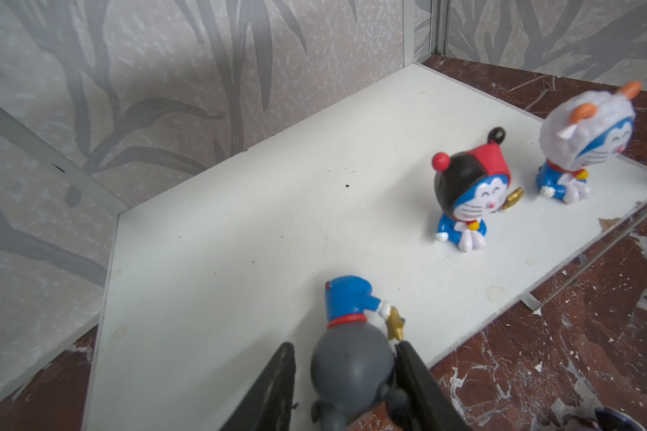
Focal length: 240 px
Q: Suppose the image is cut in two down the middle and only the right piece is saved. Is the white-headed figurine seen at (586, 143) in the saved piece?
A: yes
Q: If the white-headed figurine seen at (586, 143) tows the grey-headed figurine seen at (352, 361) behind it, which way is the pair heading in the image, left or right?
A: right
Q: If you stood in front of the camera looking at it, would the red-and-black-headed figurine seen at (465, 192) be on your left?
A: yes
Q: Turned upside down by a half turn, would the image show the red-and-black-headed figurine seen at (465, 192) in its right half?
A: no
